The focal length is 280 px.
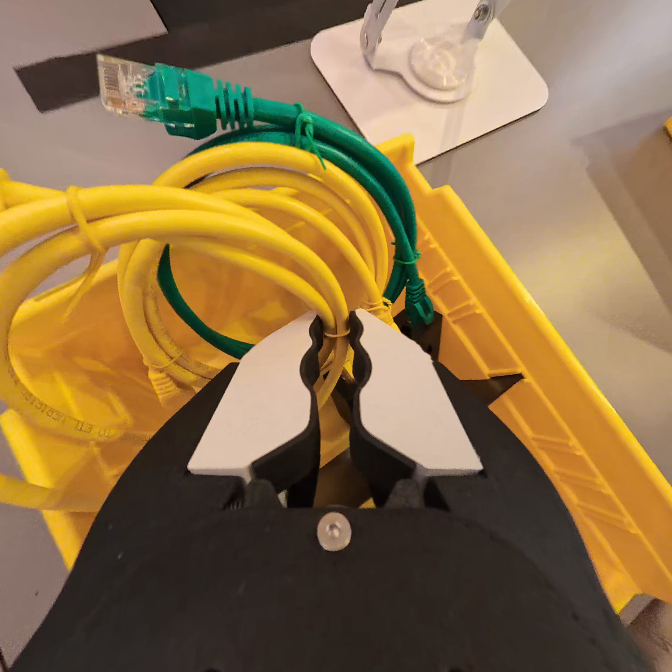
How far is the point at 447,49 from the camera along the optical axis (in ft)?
0.96

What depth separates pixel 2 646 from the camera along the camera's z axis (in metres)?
0.16

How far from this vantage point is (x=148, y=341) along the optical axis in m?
0.11

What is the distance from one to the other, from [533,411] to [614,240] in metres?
0.25

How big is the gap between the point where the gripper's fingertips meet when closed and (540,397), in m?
0.12

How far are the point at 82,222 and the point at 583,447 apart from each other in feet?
0.75

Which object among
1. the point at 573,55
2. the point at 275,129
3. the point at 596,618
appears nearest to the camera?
the point at 596,618

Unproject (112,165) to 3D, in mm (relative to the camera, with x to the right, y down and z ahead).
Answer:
(-183, -140, 231)

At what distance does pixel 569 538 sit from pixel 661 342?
34.4 cm

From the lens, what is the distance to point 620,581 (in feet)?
0.54

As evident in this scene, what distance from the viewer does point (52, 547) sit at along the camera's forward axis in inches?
6.94

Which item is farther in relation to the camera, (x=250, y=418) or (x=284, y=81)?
(x=284, y=81)

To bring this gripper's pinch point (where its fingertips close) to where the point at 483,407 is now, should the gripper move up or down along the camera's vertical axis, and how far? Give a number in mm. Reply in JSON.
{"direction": "down", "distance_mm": 30}

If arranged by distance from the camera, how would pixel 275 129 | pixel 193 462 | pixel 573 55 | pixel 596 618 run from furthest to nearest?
pixel 573 55
pixel 275 129
pixel 193 462
pixel 596 618

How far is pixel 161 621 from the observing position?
0.130ft

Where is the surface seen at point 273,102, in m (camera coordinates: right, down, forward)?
(-0.021, -0.078, 0.094)

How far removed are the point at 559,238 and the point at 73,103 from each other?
45.2cm

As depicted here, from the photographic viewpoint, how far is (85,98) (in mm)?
238

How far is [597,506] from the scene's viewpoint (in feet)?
0.53

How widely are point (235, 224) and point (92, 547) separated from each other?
77 millimetres

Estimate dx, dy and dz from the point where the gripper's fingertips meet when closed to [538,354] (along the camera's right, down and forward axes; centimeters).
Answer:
(10.4, 2.0, 0.3)

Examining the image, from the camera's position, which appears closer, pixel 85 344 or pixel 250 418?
pixel 250 418

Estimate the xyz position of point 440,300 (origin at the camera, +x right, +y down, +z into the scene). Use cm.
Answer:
(6.6, -2.3, 17.8)

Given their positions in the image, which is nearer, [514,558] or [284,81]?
[514,558]

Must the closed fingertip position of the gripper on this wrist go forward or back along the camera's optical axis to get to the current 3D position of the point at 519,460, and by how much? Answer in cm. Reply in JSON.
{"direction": "back", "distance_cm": 7.8}

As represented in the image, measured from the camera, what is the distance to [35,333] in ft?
0.39

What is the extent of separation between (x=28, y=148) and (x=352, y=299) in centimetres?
29.4
